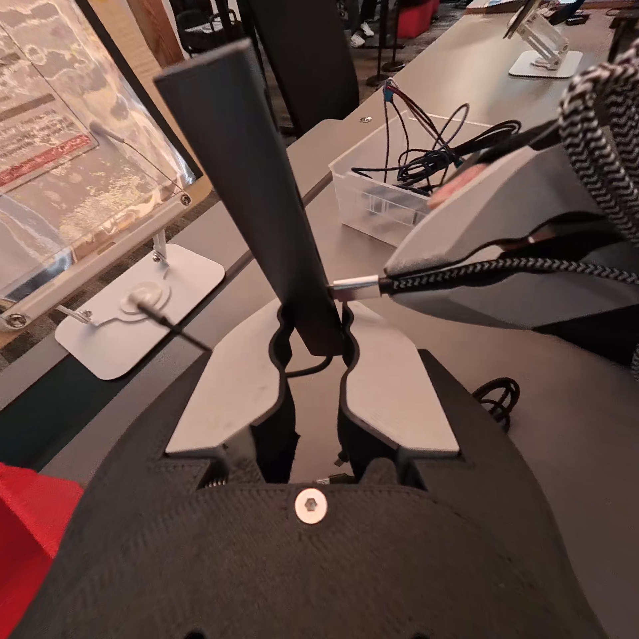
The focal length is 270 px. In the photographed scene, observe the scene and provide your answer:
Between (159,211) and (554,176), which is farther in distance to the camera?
(159,211)

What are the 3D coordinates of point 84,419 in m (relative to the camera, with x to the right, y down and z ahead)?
(-0.280, 0.119, 0.319)

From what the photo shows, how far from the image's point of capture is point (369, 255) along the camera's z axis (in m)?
0.423

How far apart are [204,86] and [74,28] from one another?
0.325m

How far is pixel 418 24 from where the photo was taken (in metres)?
3.319

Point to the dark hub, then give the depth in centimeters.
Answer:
[242,193], 7.6 centimeters

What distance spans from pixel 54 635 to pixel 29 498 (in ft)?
0.827

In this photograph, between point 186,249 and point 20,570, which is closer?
point 20,570

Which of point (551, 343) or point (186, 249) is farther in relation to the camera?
point (186, 249)

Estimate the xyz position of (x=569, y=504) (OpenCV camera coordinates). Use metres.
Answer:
(0.215, 0.158, 0.230)

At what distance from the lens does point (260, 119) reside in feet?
0.206

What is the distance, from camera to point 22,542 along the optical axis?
0.820 feet

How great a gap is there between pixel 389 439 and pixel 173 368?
0.348 metres

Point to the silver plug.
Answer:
(354, 287)

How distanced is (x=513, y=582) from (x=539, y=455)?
289 millimetres

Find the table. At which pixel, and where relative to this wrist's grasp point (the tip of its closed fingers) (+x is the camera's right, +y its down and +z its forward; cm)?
(559, 439), offset (23.1, 12.5, 11.3)

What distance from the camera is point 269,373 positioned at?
8.4 centimetres

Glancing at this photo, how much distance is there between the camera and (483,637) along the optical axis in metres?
0.037

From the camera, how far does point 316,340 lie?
129 mm

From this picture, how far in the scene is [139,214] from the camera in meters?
0.286
